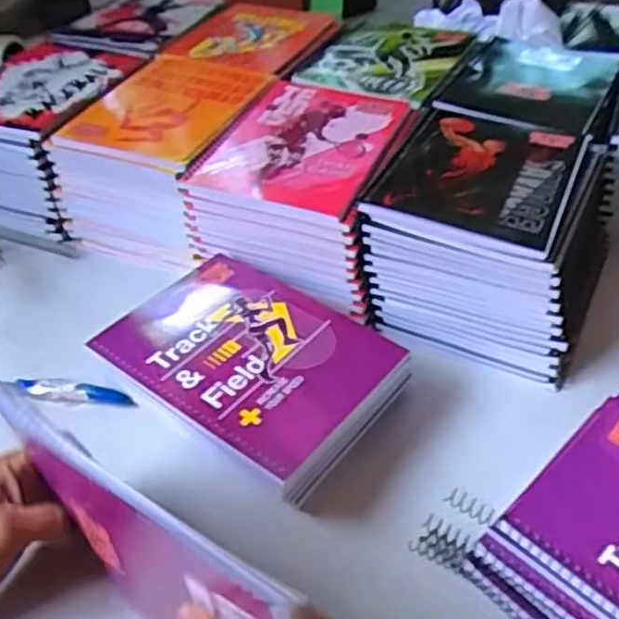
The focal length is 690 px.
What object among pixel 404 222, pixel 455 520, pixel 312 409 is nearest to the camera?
pixel 455 520

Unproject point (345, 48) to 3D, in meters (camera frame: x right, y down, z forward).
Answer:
(0.041, -0.296, 0.775)

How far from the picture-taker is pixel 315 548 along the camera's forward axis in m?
0.469

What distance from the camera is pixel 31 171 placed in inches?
25.99

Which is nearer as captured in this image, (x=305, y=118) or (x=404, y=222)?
(x=404, y=222)

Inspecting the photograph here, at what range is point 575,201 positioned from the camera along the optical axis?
0.548m

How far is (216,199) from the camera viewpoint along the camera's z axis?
1.895ft

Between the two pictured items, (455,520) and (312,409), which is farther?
(312,409)

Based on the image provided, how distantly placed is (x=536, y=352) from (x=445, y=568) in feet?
0.637

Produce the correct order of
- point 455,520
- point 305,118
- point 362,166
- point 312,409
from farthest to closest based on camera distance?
point 305,118
point 362,166
point 312,409
point 455,520

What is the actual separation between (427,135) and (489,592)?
39.0 cm

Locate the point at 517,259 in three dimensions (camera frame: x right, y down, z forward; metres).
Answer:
(0.153, -0.037, 0.506)

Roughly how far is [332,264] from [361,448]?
149 millimetres

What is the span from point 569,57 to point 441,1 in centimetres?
53.7

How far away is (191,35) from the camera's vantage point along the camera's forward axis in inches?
31.68

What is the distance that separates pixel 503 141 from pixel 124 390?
0.394 m

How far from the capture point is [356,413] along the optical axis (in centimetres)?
46.9

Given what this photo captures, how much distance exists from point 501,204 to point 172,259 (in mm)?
301

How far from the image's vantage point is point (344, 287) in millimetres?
578

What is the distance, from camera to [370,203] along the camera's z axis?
540mm

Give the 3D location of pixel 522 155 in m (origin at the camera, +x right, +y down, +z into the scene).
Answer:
(0.184, -0.133, 0.595)

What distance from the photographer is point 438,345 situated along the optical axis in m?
0.583
